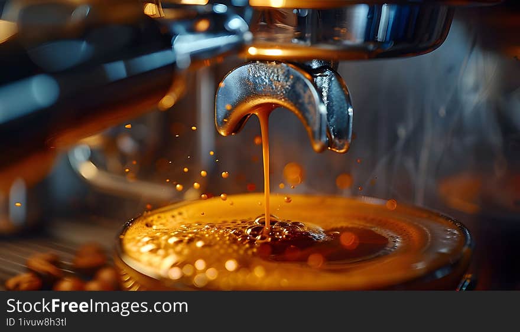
Question: What's the distance to the golden brown liquid at x=293, y=245 from the camera position? Roughly is fine.
Answer: About 213 millimeters

Question: Would the coffee bean at x=24, y=282 be more than 500 millimeters from the camera in this shot?
Answer: No

Question: Depth to the surface at x=409, y=27, please. Roughly is fine.
Answer: About 186 millimeters

Question: Could you work out the distance between the surface at x=409, y=27 and the surface at x=506, y=230? Roughly is fine.
Answer: About 84 millimeters

Question: How far are the coffee bean at x=24, y=282 and the surface at x=516, y=48 from each other? Roughly is fine.
Answer: About 145 millimeters

Question: Between the surface at x=210, y=78 and the golden brown liquid at x=293, y=245, what's the distance? Roughly is fine.
Answer: About 92 millimeters

Question: Along the viewing direction, how far away is the surface at x=516, y=48? Roughly is fine.
Answer: About 234 millimeters

